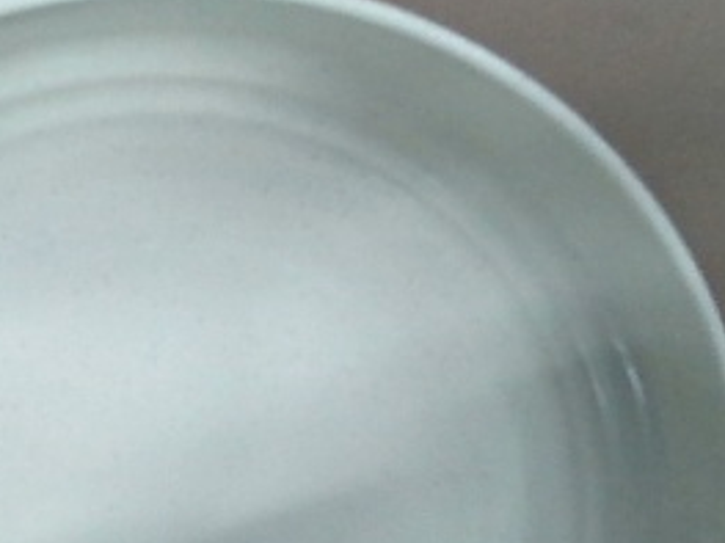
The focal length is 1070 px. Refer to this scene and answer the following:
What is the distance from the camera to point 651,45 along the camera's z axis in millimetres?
196

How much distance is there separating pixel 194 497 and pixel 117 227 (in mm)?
48

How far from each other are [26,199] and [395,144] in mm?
58

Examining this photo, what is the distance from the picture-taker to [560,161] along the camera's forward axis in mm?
168

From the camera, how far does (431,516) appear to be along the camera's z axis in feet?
0.630

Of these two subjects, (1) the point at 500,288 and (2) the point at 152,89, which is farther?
(1) the point at 500,288

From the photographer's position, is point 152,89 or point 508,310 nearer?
point 152,89

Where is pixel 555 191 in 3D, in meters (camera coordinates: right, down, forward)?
(0.029, -0.012, 0.172)

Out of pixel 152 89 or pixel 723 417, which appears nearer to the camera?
pixel 152 89

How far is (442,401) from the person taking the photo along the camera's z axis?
0.617 feet

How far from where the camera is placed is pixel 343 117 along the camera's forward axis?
16.6 cm

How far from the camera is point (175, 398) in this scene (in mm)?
174

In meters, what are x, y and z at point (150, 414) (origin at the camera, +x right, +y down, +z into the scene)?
(-0.035, 0.024, 0.173)

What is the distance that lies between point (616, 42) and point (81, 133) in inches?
3.70

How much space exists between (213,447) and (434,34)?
76mm

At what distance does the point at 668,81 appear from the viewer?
0.198 meters

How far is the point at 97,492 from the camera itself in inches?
6.78

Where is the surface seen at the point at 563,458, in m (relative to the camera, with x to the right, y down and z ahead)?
(0.035, 0.033, 0.194)

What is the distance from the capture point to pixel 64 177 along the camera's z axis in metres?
0.160

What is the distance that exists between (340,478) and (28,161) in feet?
0.249
